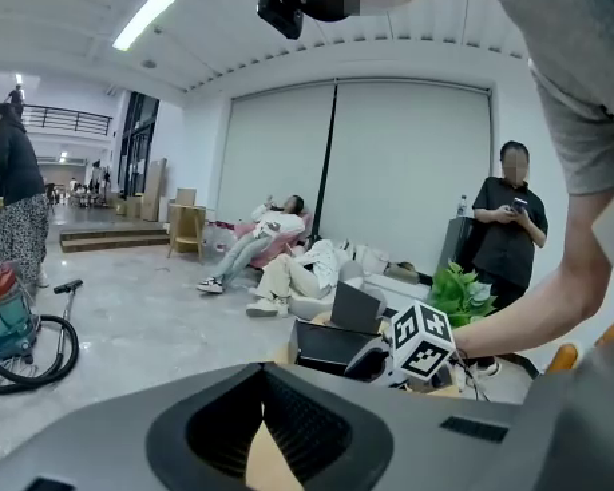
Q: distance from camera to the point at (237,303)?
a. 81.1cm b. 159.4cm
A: b.
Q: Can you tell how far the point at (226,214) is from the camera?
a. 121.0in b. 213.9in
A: a.
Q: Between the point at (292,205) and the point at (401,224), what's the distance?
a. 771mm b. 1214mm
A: b.
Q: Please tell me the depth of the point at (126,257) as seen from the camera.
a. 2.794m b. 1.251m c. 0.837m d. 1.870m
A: d.
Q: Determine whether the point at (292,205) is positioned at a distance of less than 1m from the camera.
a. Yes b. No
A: b.
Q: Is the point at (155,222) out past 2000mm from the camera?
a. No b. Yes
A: b.
